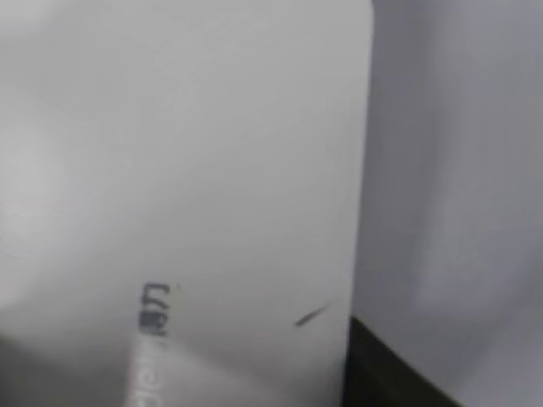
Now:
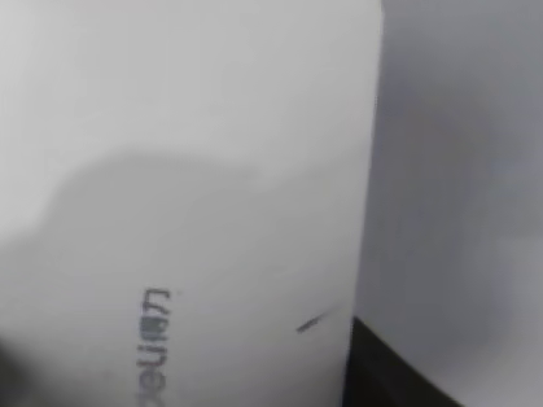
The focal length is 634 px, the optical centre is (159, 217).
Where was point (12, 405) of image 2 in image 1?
moved
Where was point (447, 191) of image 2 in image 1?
[462, 323]
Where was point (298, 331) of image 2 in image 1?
moved
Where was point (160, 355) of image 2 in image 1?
moved
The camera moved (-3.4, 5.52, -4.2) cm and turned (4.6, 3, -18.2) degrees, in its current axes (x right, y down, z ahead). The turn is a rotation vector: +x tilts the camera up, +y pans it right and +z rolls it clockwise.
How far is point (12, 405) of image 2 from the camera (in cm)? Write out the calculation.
In image 1: it moved, so can't triangulate
Estimated depth ≈ 10.5 cm
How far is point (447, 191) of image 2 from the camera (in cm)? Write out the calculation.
In image 1: (462, 323)
Lens distortion: small
With the camera's turn undone = (462, 323) rotated by (-4.6, -3, 18.2) degrees = (373, 457)
Parallax in y = 457 − 191 = 266 px
Pixels from centre = 457 − 217 = 240 px
Depth = (focal length × move down − pixels from centre × move ahead) ÷ parallax = (634 × 5.52 − 240 × (-4.2)) ÷ 266 = (3499.68 − (-1008)) ÷ 266 = 4507.68 ÷ 266 = 16.9 cm
